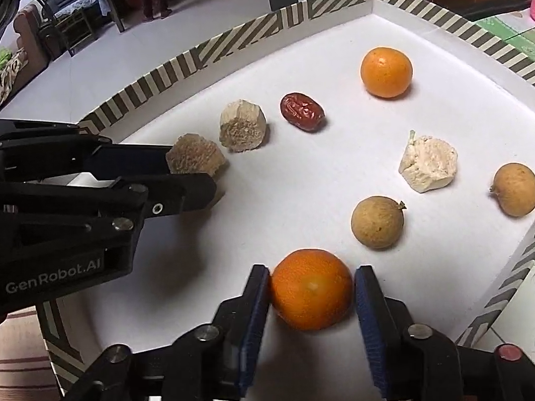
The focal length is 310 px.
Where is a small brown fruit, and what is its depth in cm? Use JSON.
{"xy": [515, 187], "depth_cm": 13.0}
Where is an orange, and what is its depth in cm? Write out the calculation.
Location: (311, 283)
Edge pixels: (311, 248), (311, 329)
Size in pixels = 329 − 248 = 81 px
True size ≈ 3.1 cm
Distance = focal length × true size / size in pixels = 310 × 3.1 / 81 = 11.9 cm
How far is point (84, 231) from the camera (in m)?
0.07
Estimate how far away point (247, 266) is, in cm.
14.1
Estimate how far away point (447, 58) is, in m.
0.22
